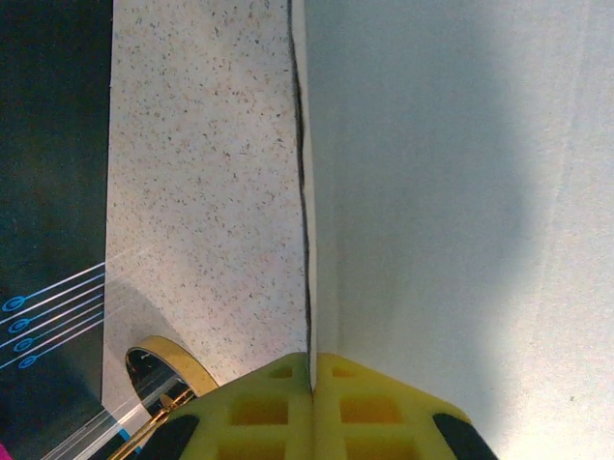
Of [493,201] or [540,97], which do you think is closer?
[540,97]

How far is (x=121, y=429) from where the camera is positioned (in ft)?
2.13

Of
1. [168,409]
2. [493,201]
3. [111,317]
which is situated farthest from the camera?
[111,317]

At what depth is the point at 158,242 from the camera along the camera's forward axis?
321mm

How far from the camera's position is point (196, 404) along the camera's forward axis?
0.219 ft

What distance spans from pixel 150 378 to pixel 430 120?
38.9 cm

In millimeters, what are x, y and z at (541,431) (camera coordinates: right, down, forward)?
(123, 105, 194)

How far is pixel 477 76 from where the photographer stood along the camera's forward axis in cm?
14.7

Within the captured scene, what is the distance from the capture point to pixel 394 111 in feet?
0.56

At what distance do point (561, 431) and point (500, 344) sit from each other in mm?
55

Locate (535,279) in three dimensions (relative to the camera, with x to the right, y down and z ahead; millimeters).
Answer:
(102, 22, 167)

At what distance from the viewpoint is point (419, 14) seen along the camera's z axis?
0.15 m

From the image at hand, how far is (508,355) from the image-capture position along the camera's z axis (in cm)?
18.8

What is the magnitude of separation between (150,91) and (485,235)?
22.3 centimetres

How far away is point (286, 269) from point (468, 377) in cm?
12.3

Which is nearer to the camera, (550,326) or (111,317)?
(550,326)

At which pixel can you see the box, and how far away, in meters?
(453, 192), 0.171 meters

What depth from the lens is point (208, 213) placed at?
0.27 metres
